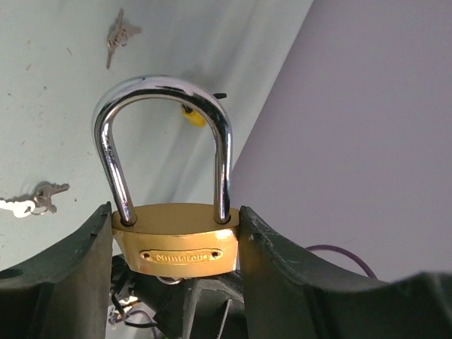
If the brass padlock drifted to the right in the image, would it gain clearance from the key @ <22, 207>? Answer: Yes
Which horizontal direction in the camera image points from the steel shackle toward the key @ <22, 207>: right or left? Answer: Left
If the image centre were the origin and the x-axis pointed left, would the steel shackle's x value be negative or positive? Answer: Positive
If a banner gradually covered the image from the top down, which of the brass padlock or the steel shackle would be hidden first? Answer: The steel shackle
